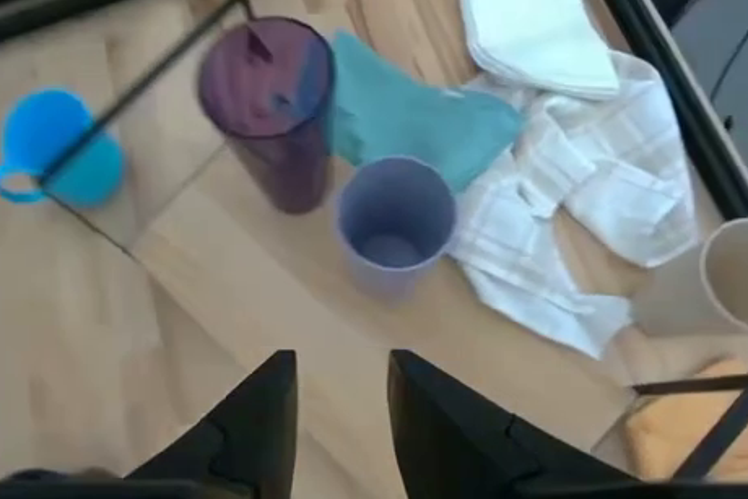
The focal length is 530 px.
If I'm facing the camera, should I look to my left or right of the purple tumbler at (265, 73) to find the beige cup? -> left
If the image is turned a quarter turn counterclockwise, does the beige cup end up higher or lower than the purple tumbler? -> higher
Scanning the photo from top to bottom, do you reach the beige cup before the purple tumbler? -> no
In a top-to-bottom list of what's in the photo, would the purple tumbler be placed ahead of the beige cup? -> yes
